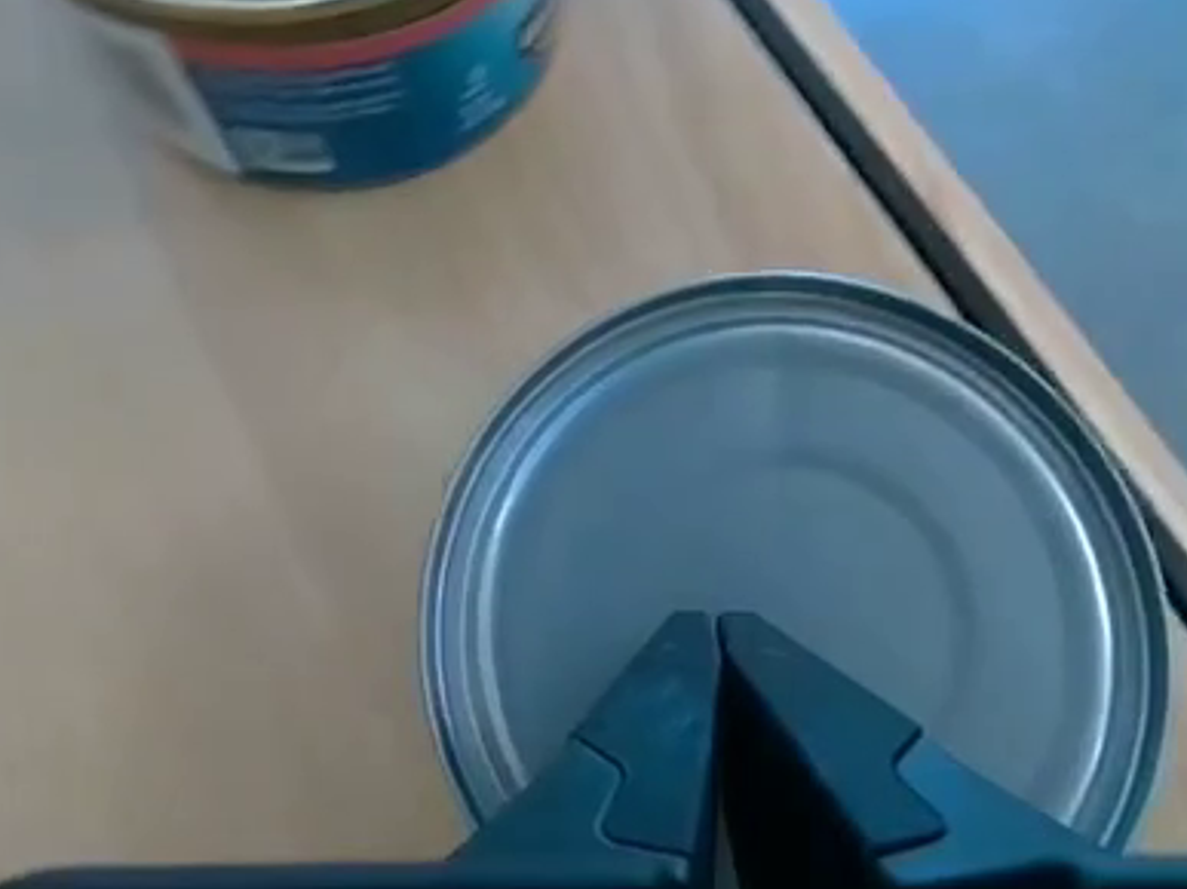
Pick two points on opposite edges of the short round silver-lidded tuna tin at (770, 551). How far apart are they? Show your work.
True span ≈ 9.0 cm
Opposite edges: (438, 539), (1155, 567)
Span in the image = √((1155 − 438)² + (567 − 539)²) = 718 px
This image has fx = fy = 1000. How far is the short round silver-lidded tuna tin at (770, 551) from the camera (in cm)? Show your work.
Distance = focal length × true span / span in the image = 1000 × 9.0 / 718 = 12.5 cm
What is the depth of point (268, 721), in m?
0.140
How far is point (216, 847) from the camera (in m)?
0.134
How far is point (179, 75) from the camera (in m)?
0.140
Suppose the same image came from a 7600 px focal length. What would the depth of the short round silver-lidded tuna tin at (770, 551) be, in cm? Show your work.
Distance = focal length × true span / span in the image = 7600 × 9.0 / 718 = 95.3 cm
